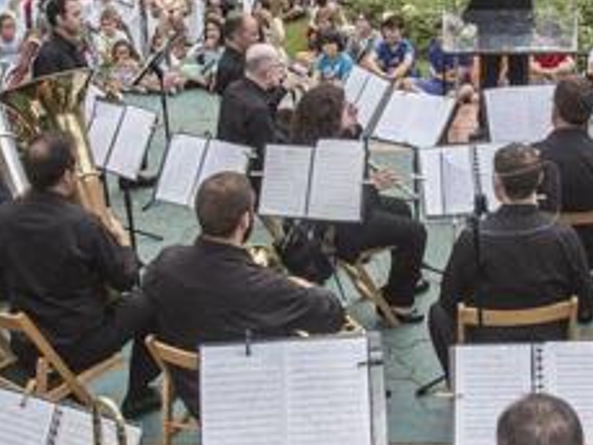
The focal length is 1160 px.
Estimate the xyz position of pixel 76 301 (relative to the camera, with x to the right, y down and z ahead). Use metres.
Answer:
(-1.12, 0.41, 6.25)

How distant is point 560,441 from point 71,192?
4062 millimetres

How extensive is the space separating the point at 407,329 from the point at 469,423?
324 cm

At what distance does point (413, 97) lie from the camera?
825 cm

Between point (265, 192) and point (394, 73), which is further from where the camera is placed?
point (394, 73)

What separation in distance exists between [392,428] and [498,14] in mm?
6035

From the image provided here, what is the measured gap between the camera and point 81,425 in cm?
399

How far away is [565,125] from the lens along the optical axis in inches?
274

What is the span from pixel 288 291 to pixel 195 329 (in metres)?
0.47

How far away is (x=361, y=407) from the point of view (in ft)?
13.8

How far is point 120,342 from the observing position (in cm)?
643

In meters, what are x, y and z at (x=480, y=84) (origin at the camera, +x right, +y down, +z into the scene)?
(1.84, -1.39, 11.48)

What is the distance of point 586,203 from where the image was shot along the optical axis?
687cm

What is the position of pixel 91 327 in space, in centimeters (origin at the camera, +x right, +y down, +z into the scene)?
(-105, 55, 632)

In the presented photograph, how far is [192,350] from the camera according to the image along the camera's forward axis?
561cm

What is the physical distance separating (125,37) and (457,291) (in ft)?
30.0

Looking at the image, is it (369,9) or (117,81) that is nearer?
(117,81)

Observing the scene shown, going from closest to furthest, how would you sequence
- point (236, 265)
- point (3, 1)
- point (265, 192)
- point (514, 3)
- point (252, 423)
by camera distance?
point (252, 423)
point (236, 265)
point (265, 192)
point (514, 3)
point (3, 1)

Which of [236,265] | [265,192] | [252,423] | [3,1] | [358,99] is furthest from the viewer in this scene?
[3,1]

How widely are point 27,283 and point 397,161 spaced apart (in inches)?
201

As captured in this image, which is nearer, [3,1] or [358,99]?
[358,99]

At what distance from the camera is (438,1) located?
1632 centimetres

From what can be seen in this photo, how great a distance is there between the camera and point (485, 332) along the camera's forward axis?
18.7ft
